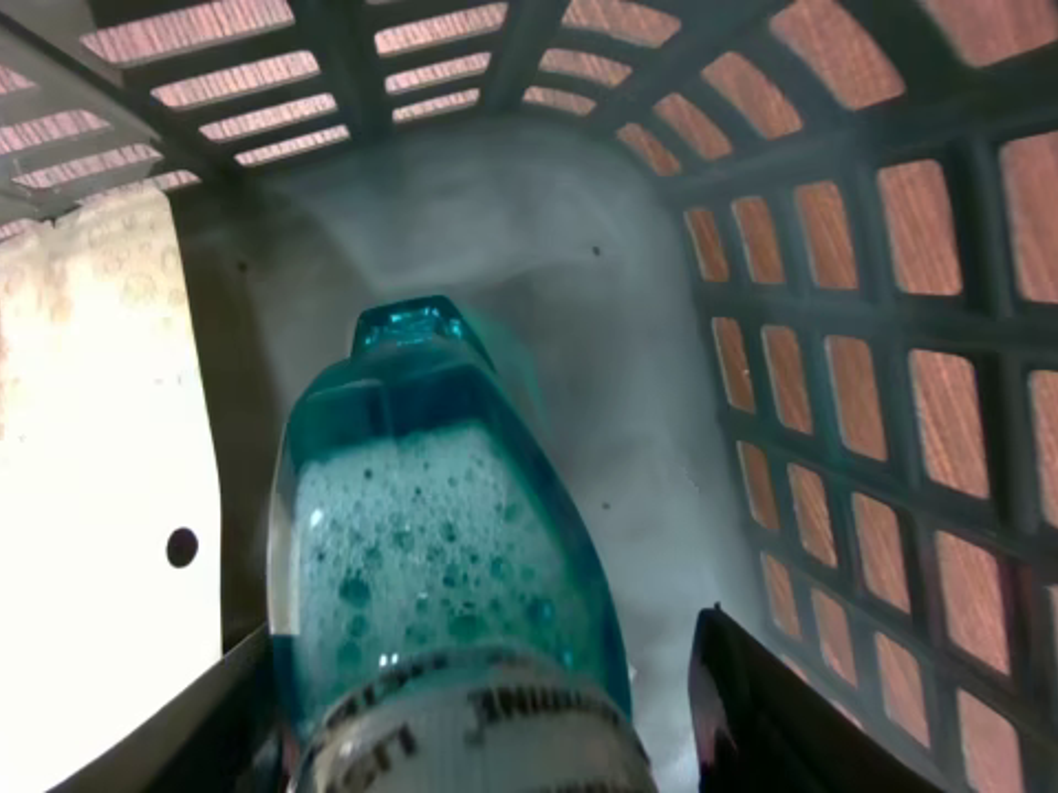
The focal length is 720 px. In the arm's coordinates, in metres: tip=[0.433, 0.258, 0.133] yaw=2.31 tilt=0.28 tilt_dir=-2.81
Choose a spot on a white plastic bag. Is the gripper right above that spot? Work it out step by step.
White plastic bag: pixel (18, 485)
Going straight down, the gripper lands at: (454, 437)
Error right in the picture ~ -0.092 m
Error up in the picture ~ 0.005 m (as if seen from straight overhead; perspective puts the point's pixel below the landing spot)
Picture right, in the arm's axes = (cos(yaw), sin(yaw)) = (cos(2.31), sin(2.31)) = (-0.674, 0.739)
Picture up, in the arm's axes = (-sin(yaw), cos(yaw)) = (-0.739, -0.674)
Move = error right * picture right + error up * picture up = -0.092 * (-0.674, 0.739) + 0.005 * (-0.739, -0.674) = (0.058, -0.071) m
New position = tip + move = (0.433, 0.258) + (0.058, -0.071) = (0.491, 0.187) m
Length of the move = sqrt(0.058**2 + (-0.071)**2) = 0.092 m
Lined up (within 0.02 m)? 0.092 >= 0.02, so no
